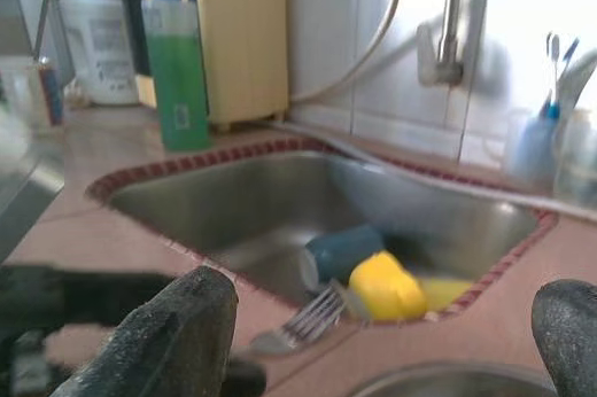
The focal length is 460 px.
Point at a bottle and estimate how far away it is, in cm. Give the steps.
Pixel: (170, 20)
Endpoints: (152, 76), (203, 71)
Apparent span = √((203 − 152)² + (76 − 71)²) = 51 px
Actual span ≈ 5.8 cm
Distance = focal length × actual span / apparent span = 460 × 5.8 / 51 = 52.3 cm
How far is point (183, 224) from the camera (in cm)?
56.7
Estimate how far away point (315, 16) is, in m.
0.69
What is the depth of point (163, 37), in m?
0.53
